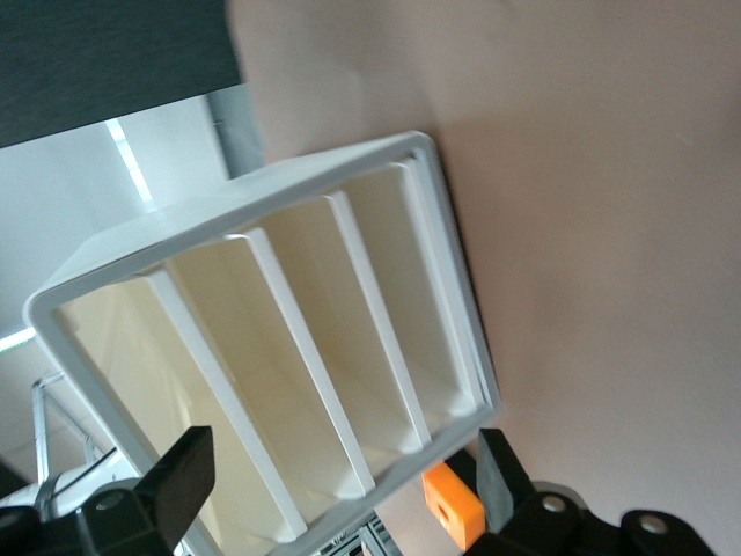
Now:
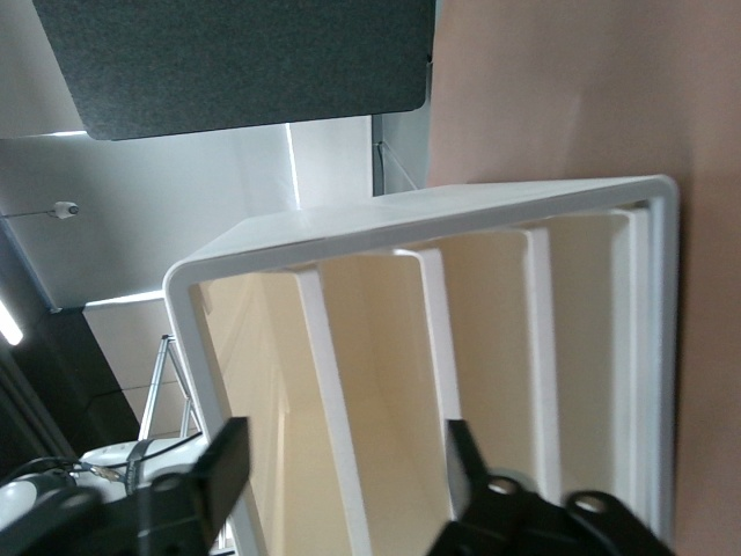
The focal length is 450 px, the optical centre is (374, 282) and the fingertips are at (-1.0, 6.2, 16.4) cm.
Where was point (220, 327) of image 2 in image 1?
[94, 339]
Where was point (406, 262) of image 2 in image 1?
[241, 243]
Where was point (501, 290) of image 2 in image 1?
[327, 246]
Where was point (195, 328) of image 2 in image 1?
[68, 345]
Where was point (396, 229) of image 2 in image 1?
[221, 219]
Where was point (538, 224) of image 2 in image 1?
[336, 188]
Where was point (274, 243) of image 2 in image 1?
[119, 257]
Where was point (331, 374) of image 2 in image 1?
[207, 358]
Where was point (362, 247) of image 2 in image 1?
[197, 240]
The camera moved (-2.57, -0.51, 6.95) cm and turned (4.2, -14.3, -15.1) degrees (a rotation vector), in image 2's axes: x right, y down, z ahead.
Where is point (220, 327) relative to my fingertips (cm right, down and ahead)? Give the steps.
Same point in image 1: (94, 339)
Lens distortion: small
Without the rotation = (94, 339) rotated by (-4.2, 14.3, 15.1) degrees = (221, 311)
Parallax in y = 311 - 327 = -16 px
Pixels from centre = 311 - 282 = 29 px
Depth = (focal length · move down - pixels from centre · move ahead) / parallax = (450 · (-0.51) - 29 · 6.95) / (-16) = (-229.5 - 201.55) / (-16) = -431.05 / (-16) = 26.9 cm
Right of the camera = (x - centre x) · depth / focal length = (220 - 374) · 26.9 / 450 = -9.2 cm
Down from the camera = (y - centre y) · depth / focal length = (327 - 282) · 26.9 / 450 = 2.7 cm
Offset = (right, down, depth) - fingertips = (-9.2, 2.7, 26.9) - (-1.0, 6.2, 16.4) = (-8.2, -3.5, 10.5) cm
Would closing now pinch that exact spot? no
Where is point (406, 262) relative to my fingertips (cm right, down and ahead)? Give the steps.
Same point in image 1: (241, 243)
Lens distortion: small
Without the rotation = (241, 243) rotated by (-4.2, 14.3, 15.1) degrees = (366, 259)
Parallax in x = 366 - 406 = -40 px
Pixels from centre = 366 - 374 = -8 px
Depth = (focal length · move right - pixels from centre · move ahead) / parallax = (450 · (-2.57) - (-8) · 6.95) / (-40) = (-1156.5 - (-55.6)) / (-40) = -1100.9 / (-40) = 27.5 cm
Right of the camera = (x - centre x) · depth / focal length = (406 - 374) · 27.5 / 450 = 2.0 cm
Down from the camera = (y - centre y) · depth / focal length = (262 - 282) · 27.5 / 450 = -1.2 cm
Offset = (right, down, depth) - fingertips = (2.0, -1.2, 27.5) - (-1.0, 6.2, 16.4) = (3.0, -7.4, 11.1) cm
Would closing now pinch that exact spot? no
